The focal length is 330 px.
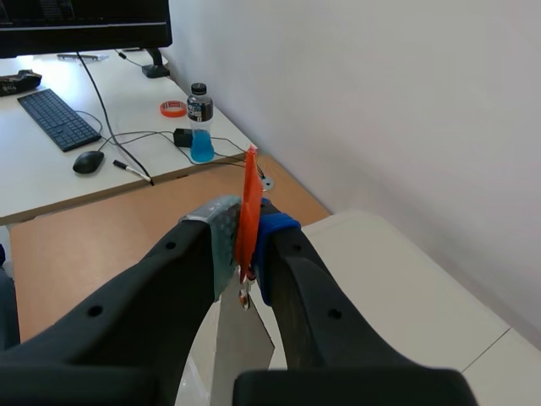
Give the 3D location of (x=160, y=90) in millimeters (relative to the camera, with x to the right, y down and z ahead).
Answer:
(-460, -441, 1317)

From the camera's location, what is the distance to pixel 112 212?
811 mm

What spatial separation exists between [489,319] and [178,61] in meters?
1.494

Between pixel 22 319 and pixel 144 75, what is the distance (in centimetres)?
111.5

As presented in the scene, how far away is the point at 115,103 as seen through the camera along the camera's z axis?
120.6cm

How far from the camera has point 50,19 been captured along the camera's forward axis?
3.278ft

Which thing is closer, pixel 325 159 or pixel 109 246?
pixel 109 246

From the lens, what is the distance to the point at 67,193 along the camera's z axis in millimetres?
832

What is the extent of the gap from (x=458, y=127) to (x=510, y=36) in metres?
0.142

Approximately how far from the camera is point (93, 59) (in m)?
1.499

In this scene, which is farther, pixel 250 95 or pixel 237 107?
pixel 237 107

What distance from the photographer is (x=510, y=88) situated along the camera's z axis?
463mm

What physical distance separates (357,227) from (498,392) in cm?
27.3

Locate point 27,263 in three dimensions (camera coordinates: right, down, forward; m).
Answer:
(-0.520, 0.131, 0.685)

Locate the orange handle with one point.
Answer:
[251, 182]

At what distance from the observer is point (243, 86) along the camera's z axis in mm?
1076

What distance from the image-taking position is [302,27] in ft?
2.514

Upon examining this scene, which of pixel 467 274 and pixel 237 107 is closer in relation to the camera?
pixel 467 274
